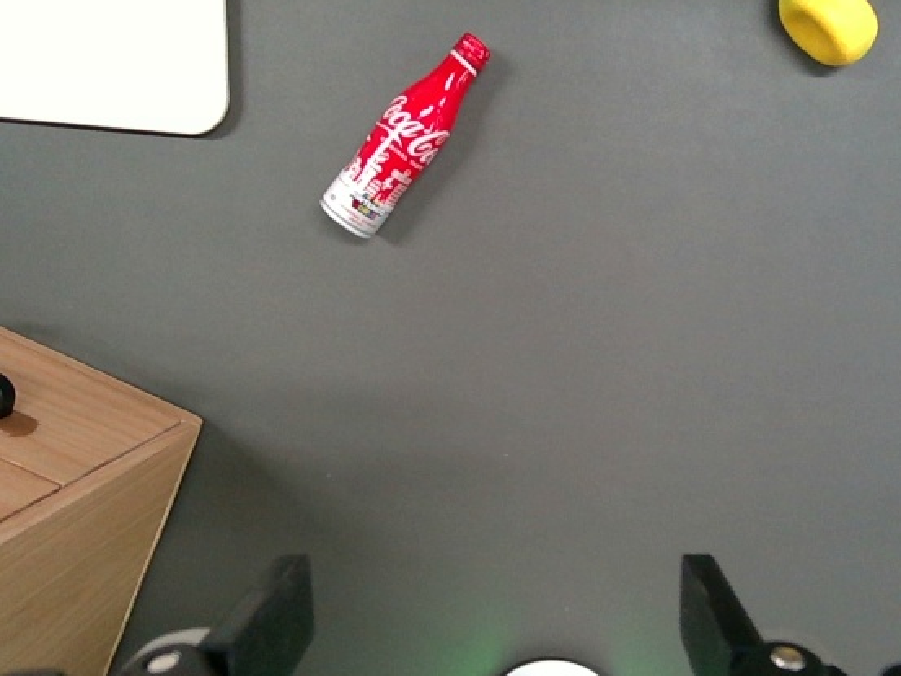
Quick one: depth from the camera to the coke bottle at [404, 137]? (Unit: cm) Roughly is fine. Maybe 50 centimeters.
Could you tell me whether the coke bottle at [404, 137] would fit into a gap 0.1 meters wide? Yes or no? Yes
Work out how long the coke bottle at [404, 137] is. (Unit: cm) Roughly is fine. around 19 centimeters
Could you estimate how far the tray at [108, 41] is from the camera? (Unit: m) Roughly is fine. Maybe 0.53 meters.
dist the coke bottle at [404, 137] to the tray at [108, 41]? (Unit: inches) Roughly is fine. The distance is about 11 inches.
